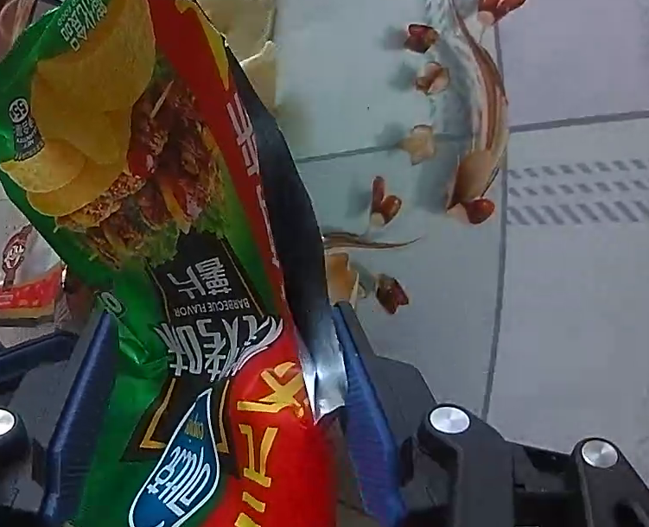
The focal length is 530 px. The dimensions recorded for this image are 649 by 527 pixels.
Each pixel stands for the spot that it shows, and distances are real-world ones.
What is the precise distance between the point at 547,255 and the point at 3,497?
10.9cm

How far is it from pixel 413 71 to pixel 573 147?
1.92 inches

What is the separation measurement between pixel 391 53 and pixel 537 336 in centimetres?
8.3

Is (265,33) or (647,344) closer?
(647,344)

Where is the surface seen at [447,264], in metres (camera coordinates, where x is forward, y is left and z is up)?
(0.124, -0.029, -0.001)

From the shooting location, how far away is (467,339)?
118 mm

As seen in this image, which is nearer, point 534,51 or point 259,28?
point 534,51

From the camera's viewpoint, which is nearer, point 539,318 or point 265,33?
point 539,318

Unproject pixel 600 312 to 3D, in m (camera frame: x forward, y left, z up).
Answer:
(0.099, -0.057, -0.011)

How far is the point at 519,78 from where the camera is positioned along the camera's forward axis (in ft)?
0.364

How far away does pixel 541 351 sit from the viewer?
0.106 metres

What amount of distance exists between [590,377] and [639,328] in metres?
0.014

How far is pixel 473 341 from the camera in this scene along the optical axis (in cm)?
11.7

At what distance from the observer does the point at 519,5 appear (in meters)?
0.110

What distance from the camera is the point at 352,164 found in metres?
0.145

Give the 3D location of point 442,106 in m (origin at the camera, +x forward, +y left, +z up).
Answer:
(0.126, -0.030, 0.038)

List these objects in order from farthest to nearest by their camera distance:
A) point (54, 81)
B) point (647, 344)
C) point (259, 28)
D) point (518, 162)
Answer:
1. point (259, 28)
2. point (54, 81)
3. point (518, 162)
4. point (647, 344)

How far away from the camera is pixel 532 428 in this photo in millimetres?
104

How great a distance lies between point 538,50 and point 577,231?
0.135 feet

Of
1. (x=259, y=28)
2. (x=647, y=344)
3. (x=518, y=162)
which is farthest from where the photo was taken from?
(x=259, y=28)

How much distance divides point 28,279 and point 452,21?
29.7 cm

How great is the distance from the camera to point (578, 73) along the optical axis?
10.1cm

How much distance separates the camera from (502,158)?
11.5 cm
